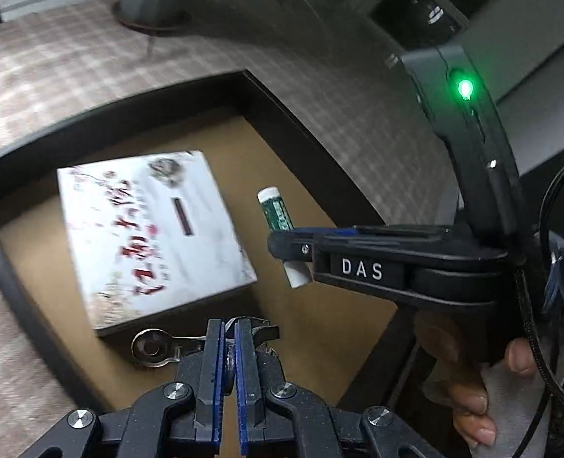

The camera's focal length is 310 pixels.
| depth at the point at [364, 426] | 2.6 inches |
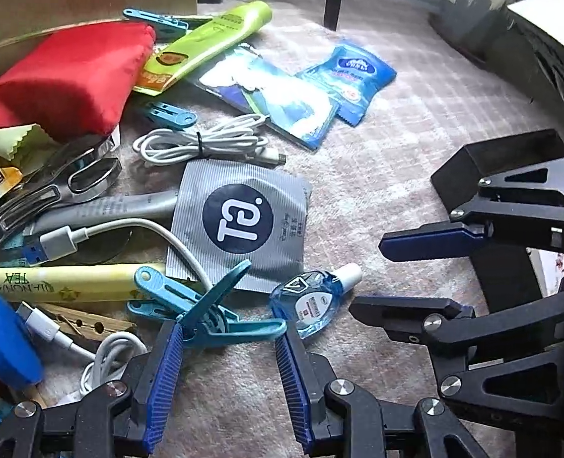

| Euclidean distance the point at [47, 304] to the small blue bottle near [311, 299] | 4.9 inches |
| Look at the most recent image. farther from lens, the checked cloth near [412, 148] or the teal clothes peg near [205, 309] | the checked cloth |
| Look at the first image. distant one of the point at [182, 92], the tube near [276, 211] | the point at [182, 92] |
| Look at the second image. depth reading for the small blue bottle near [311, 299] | 5.7 inches |
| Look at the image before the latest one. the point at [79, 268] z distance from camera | 5.9 inches |
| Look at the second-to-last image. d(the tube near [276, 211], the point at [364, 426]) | 6.1 inches |
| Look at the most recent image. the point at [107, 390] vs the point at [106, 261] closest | the point at [107, 390] |
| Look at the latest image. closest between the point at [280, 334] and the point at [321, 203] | the point at [280, 334] |
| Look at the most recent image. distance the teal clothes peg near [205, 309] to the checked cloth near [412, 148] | 7.6 inches |
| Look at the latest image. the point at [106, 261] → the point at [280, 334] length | 3.5 inches |
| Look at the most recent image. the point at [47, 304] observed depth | 4.3 inches |
